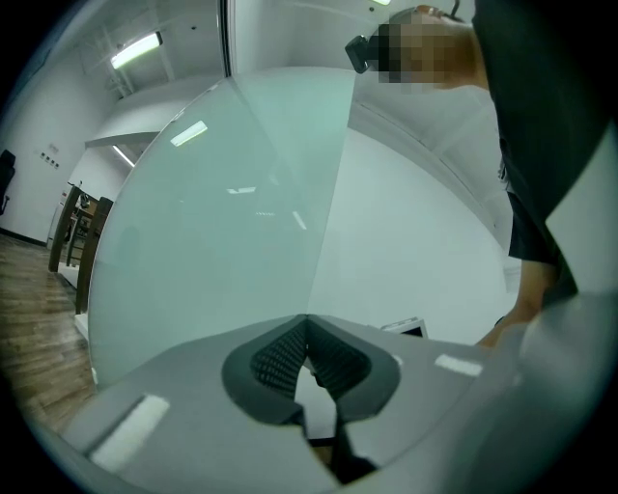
[request] How far does the camera sit from the spot at 378,137?
Options: 20 inches | 41 inches
[reply] 41 inches
[request] Give the depth of the spot at 342,303 relative to the camera.
Options: 54 inches | 24 inches
[reply] 24 inches
[request] For this image, determine the depth of the spot at 370,222.
Options: 13 inches | 29 inches
[reply] 29 inches
[request] Is the spot at 399,160 nearer to the camera than the spot at 423,159, or the other way round?
Options: the spot at 399,160 | the spot at 423,159
[reply] the spot at 399,160
[request] depth from camera for the spot at 381,315
Options: 25 inches | 54 inches
[reply] 25 inches
